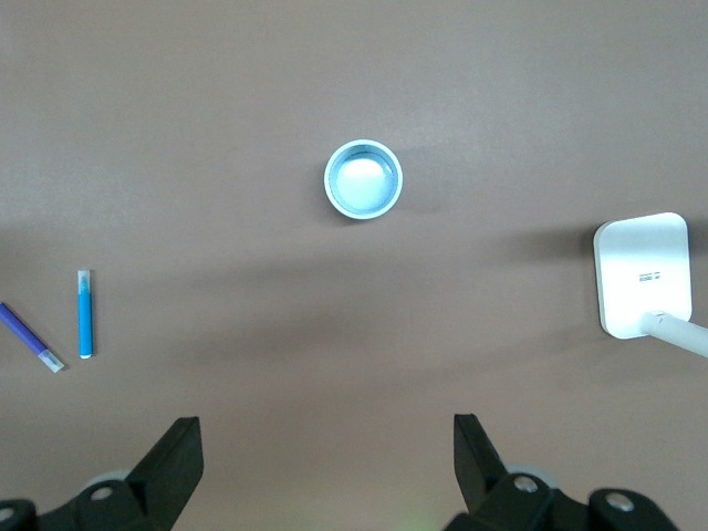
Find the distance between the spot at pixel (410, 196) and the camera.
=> 58.6 cm
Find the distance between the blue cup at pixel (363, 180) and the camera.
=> 57.0 cm
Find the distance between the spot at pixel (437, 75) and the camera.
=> 55.9 cm
